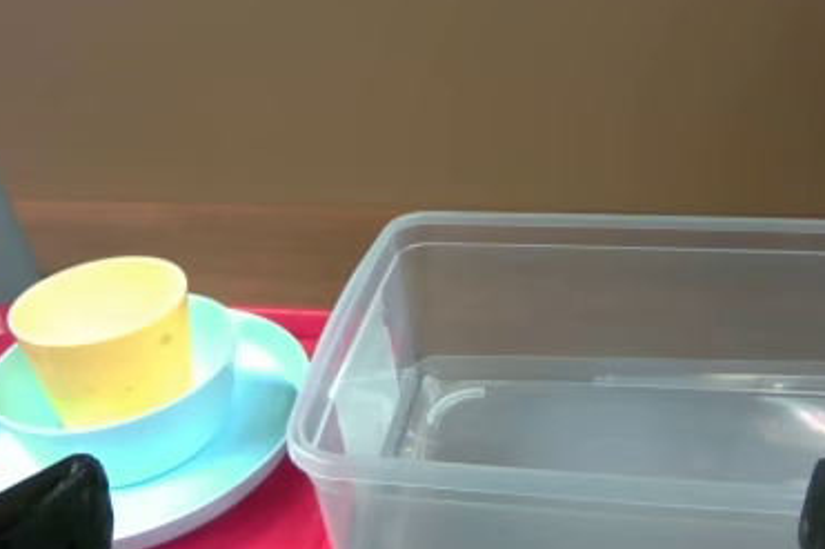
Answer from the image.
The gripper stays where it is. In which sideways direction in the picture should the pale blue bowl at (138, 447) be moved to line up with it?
right
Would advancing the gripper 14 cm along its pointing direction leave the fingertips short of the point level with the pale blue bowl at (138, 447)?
yes
